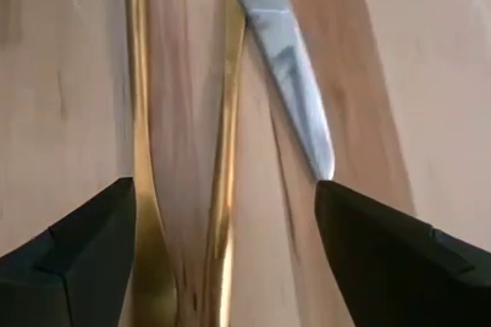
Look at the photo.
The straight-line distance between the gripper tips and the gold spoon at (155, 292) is five centimetres.
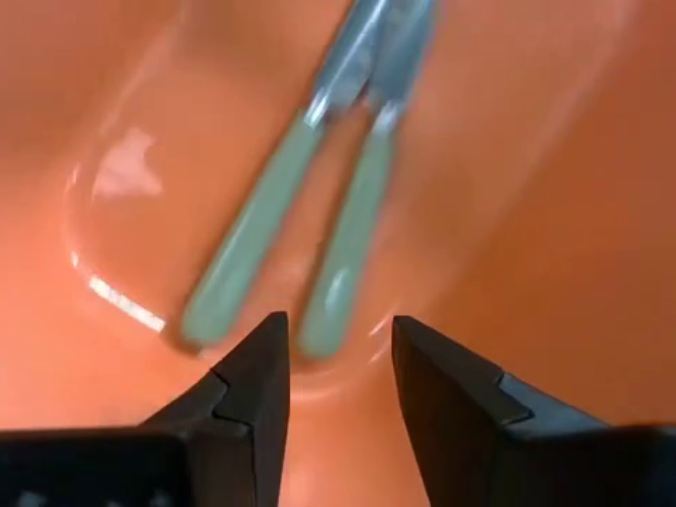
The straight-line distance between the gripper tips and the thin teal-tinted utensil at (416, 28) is thirteen centimetres.
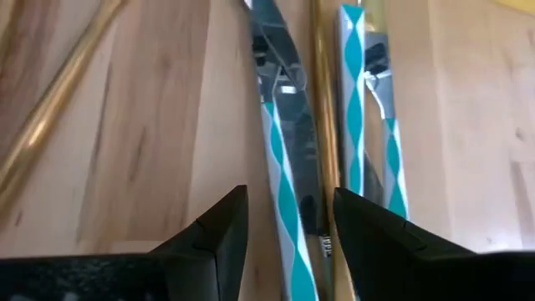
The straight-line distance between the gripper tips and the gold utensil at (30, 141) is twelve centimetres.
